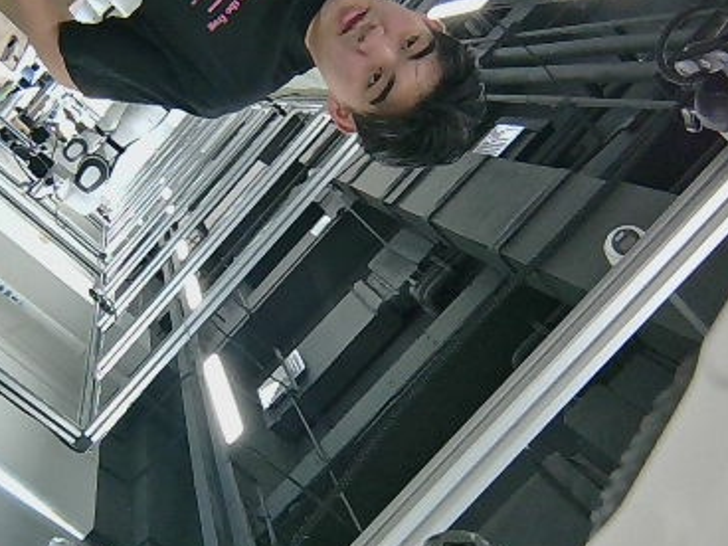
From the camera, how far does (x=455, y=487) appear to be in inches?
25.57

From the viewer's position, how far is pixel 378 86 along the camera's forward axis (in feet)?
4.06

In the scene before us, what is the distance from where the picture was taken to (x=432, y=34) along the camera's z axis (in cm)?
123.3

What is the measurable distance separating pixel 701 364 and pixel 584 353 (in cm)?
55.1

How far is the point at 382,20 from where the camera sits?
124.7 centimetres

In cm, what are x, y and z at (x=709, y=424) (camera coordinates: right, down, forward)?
(3.8, 1.7, 10.5)

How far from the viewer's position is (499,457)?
0.65 metres

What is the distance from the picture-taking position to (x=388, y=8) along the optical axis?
4.133 feet

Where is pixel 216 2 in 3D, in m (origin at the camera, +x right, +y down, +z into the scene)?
(-0.208, -0.379, 1.316)

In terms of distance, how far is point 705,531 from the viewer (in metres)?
0.10

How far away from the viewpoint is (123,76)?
137.5 centimetres

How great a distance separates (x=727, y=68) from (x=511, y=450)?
277 mm

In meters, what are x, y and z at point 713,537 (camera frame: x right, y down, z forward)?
(0.037, 0.028, 0.098)

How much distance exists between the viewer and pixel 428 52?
1.23 meters
